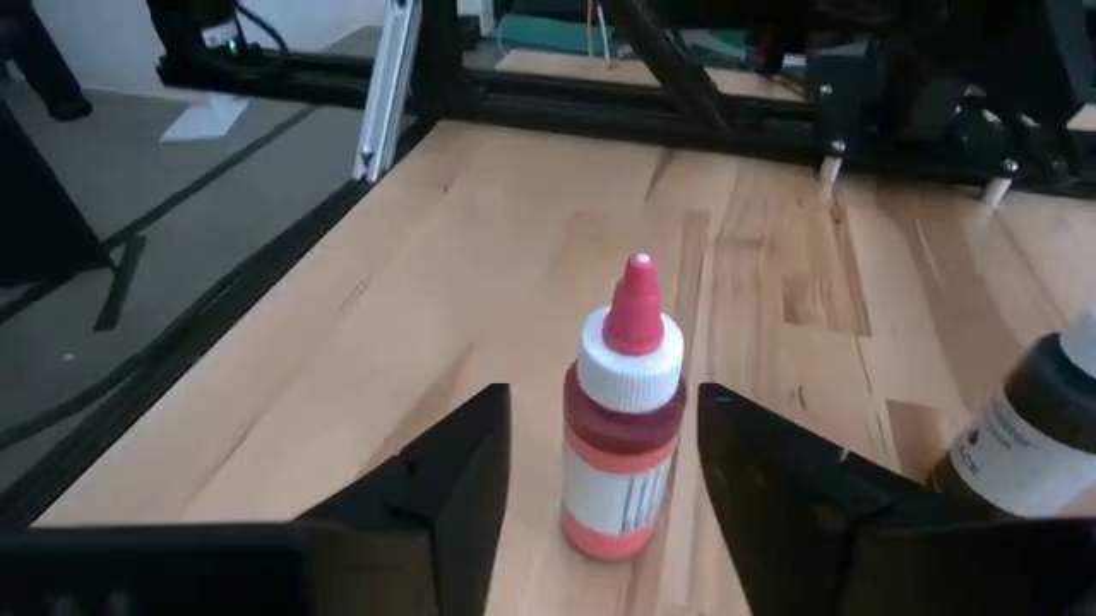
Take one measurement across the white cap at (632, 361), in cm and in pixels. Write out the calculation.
Actual size ~ 2.6 cm
Endpoints: (579, 355), (680, 367)
Size in the image = sqrt((680 - 579)**2 + (367 - 355)**2) = 102 px
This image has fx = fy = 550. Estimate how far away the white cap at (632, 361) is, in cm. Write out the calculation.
Distance from the camera = focal length * actual size / size in the image = 550 * 2.6 / 102 = 14.0 cm
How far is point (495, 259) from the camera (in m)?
0.324
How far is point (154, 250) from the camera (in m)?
1.719
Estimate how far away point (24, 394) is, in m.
1.302
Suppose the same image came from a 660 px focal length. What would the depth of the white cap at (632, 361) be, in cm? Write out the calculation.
Distance from the camera = focal length * actual size / size in the image = 660 * 2.6 / 102 = 16.8 cm
